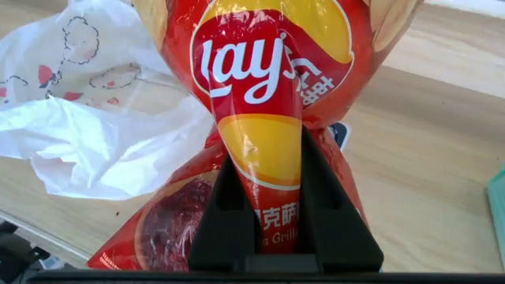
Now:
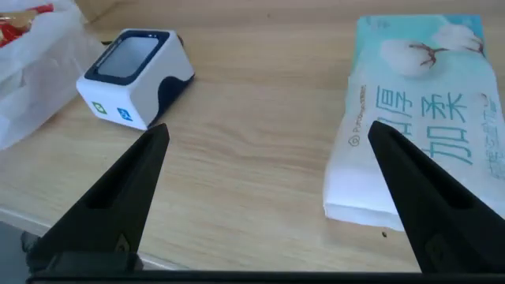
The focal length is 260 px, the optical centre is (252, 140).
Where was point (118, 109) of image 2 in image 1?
hidden
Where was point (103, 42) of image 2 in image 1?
hidden
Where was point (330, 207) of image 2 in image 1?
out of view
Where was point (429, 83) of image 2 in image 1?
out of view
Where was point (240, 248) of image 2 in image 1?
out of view
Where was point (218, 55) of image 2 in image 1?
hidden
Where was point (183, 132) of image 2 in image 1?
hidden
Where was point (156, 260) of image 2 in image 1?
out of view
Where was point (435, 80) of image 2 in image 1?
out of view
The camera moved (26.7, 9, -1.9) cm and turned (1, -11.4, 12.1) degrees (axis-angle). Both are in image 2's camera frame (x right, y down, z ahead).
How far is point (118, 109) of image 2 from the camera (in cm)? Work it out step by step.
In image 1: hidden, so can't triangulate
Estimated depth ≈ 29.7 cm
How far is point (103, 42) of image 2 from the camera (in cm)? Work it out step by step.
In image 1: hidden, so can't triangulate
Estimated depth ≈ 49.1 cm
